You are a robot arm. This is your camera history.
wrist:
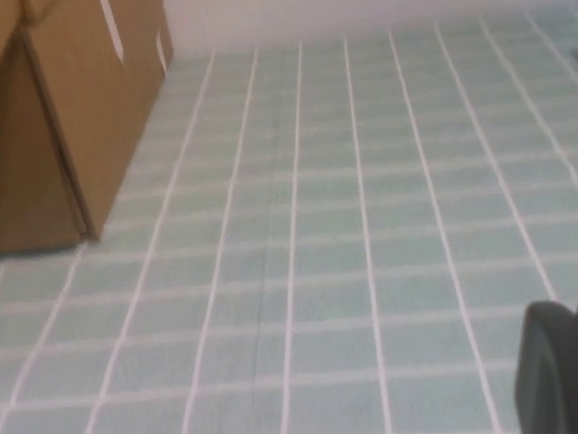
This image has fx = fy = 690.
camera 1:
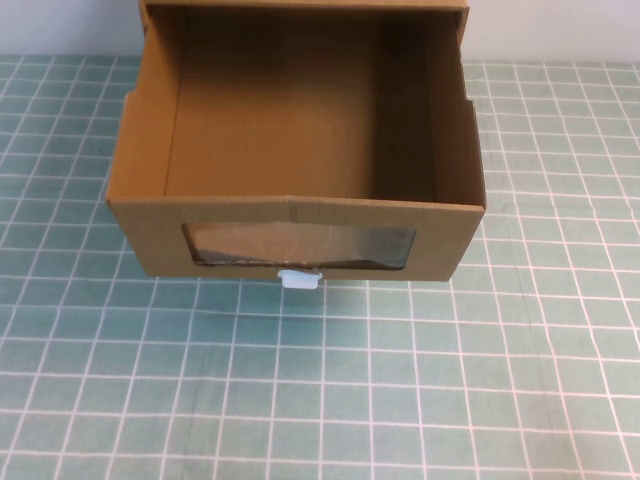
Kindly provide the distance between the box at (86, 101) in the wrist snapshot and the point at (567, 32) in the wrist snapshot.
492 millimeters
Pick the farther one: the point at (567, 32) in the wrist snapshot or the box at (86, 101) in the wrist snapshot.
the point at (567, 32) in the wrist snapshot
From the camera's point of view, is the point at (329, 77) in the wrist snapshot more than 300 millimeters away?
yes
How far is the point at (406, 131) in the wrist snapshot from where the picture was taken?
563 millimeters
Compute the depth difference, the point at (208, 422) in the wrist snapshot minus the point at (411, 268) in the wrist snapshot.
-77 millimeters
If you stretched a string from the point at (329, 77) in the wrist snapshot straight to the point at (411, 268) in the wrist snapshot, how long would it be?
318 millimeters
